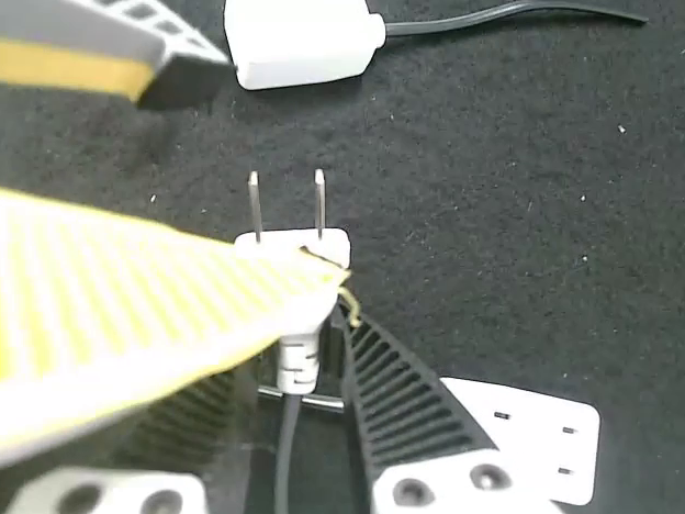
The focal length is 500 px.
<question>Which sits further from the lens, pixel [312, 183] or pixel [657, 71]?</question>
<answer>pixel [657, 71]</answer>
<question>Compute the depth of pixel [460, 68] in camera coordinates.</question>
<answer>0.202 m</answer>
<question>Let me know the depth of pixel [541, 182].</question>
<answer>0.199 m</answer>
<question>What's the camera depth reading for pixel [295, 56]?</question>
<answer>0.163 m</answer>
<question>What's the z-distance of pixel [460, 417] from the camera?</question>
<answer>0.089 m</answer>
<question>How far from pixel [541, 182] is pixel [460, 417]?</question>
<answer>0.137 m</answer>
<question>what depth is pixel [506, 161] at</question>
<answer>0.198 m</answer>
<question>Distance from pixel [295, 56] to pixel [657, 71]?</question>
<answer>0.170 m</answer>
